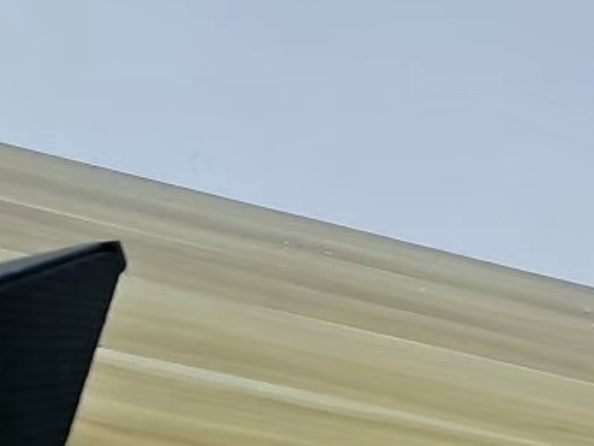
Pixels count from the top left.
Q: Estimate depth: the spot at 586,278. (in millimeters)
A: Close to 568 mm.
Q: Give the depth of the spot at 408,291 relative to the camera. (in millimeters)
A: Looks like 496 mm.
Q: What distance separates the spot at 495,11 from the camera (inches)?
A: That's 19.8 in.
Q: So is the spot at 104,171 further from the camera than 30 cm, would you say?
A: Yes.
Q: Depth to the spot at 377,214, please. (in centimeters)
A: Roughly 59.1 cm.
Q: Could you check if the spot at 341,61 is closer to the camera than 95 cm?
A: Yes.
